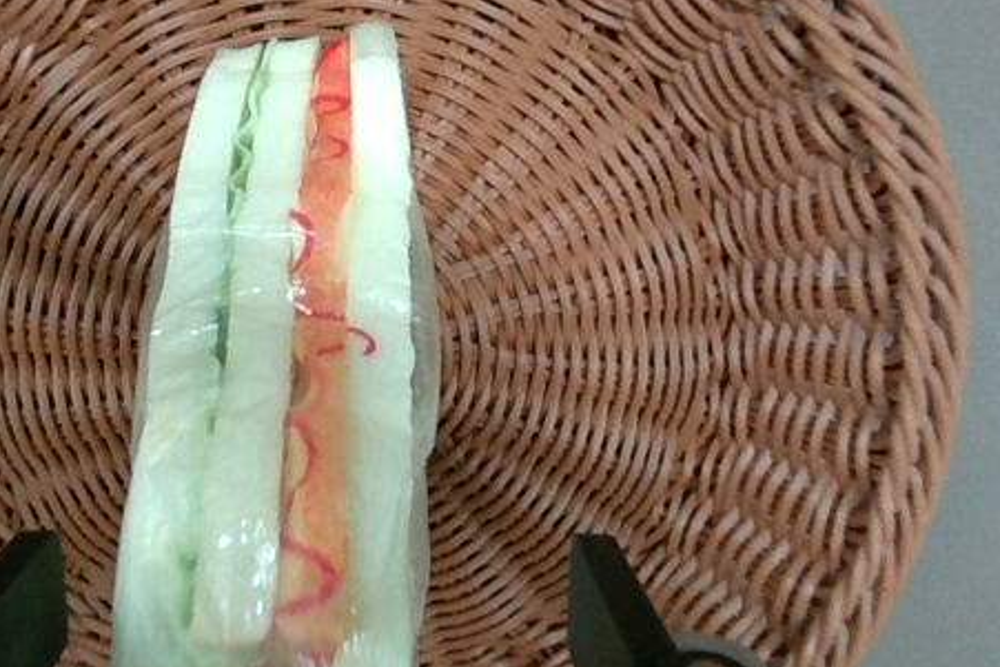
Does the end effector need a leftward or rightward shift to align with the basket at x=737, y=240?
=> right
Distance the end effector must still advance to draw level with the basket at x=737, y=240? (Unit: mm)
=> 81
